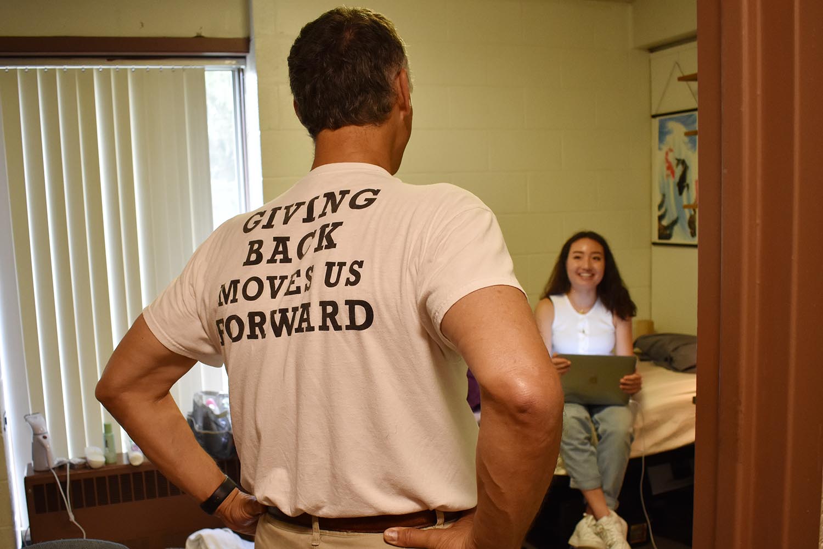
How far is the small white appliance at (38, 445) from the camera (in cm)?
318.4
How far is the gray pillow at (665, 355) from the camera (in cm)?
390.8
